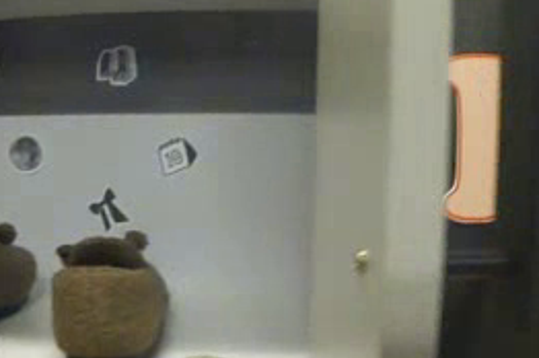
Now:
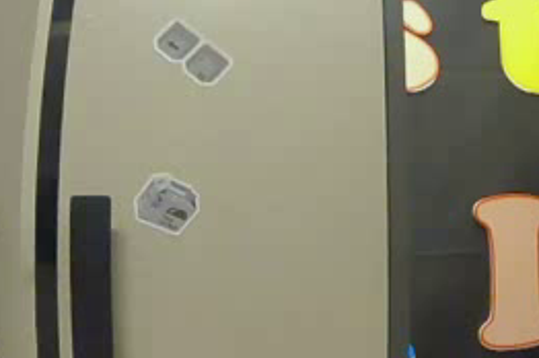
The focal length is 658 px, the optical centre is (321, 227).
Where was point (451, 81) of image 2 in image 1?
out of view
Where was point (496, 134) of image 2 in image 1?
out of view
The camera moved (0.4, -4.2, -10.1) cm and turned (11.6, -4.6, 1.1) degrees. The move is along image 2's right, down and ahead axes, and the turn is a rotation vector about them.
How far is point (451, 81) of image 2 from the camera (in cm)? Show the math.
Same point in image 1: out of view, so can't triangulate
Depth ≈ 127.9 cm
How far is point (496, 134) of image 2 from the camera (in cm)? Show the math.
Same point in image 1: out of view, so can't triangulate
Depth ≈ 126.3 cm
